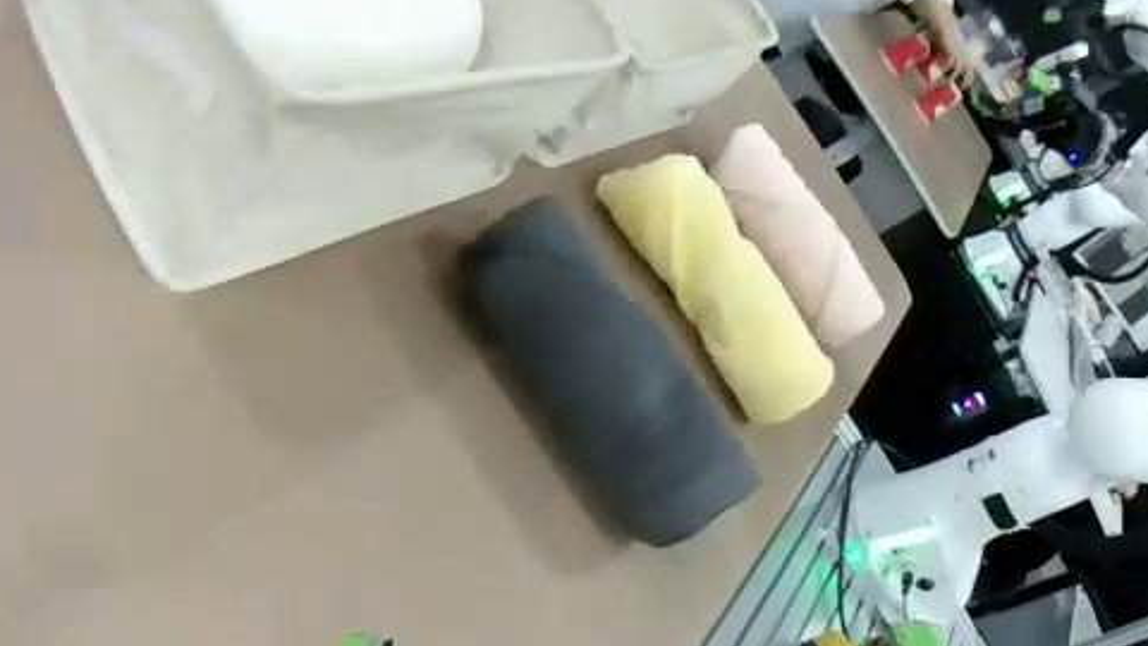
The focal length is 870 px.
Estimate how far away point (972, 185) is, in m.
2.239
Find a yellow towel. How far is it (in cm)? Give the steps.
Pixel: (668, 206)
Edge pixels: (641, 167), (805, 408)
Apparent span = √((805 - 641)² + (408 - 167)²) = 292 px
Real span ≈ 21.4 cm
Depth = focal length × real span / apparent span = 870 × 21.4 / 292 = 63.8 cm
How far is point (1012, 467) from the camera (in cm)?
91.2
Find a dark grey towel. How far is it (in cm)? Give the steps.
Pixel: (637, 427)
Edge pixels: (488, 228), (709, 523)
Apparent span = √((709 - 488)² + (523 - 228)²) = 369 px
Real span ≈ 20.5 cm
Depth = focal length × real span / apparent span = 870 × 20.5 / 369 = 48.3 cm
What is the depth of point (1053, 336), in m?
2.149
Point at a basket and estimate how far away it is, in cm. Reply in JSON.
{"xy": [228, 171], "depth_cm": 33.2}
